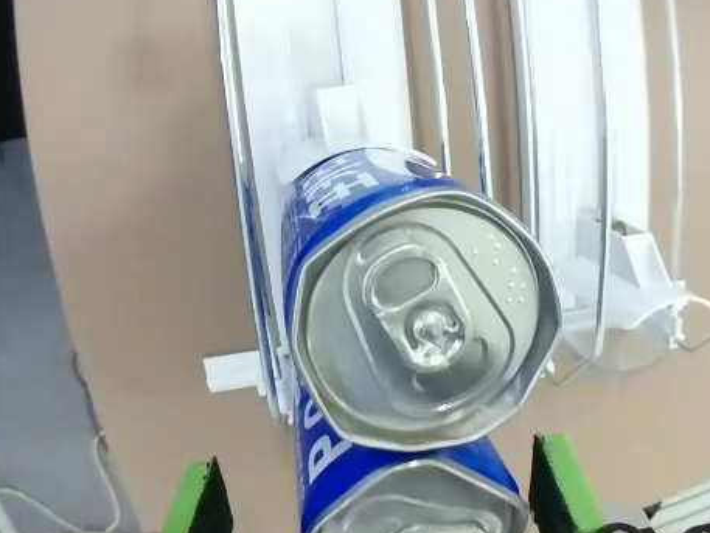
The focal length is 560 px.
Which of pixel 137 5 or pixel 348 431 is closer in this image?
pixel 348 431

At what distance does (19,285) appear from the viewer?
3.585ft

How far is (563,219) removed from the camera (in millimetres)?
244

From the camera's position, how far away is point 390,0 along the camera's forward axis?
209 mm

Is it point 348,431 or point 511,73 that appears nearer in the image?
point 348,431

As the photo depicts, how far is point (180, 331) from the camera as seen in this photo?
24.2 centimetres

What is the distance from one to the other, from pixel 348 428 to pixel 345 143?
0.142m

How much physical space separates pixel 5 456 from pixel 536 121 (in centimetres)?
148.4

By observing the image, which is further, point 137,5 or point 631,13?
point 631,13

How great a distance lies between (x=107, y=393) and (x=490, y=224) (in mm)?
214

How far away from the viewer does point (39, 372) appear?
3.786 feet

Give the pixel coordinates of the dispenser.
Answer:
(370, 45)

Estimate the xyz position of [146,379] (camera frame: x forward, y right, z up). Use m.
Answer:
(0.247, -0.097, -0.052)

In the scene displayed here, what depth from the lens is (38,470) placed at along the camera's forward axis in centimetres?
122.5

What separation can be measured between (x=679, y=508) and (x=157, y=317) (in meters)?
0.592

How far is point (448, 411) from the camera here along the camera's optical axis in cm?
10.7

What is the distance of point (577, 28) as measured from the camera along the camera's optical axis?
221 millimetres

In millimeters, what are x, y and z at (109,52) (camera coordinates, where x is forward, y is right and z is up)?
(204, -99, 88)
